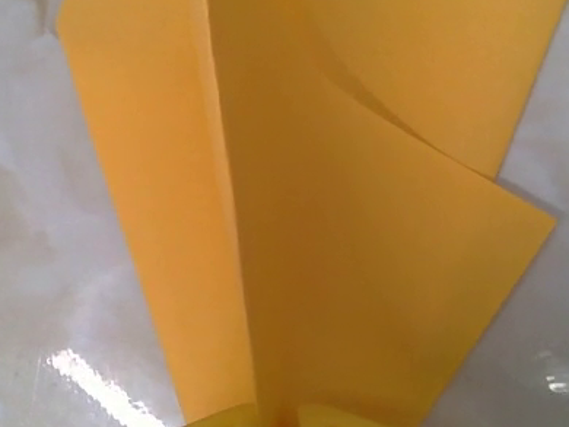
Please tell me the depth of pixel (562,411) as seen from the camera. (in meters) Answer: 0.092
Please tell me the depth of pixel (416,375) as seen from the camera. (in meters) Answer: 0.097
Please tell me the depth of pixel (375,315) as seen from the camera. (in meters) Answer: 0.099
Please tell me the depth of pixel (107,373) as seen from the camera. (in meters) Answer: 0.112
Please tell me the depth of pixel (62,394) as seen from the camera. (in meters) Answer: 0.114
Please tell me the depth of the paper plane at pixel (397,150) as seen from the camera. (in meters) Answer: 0.100
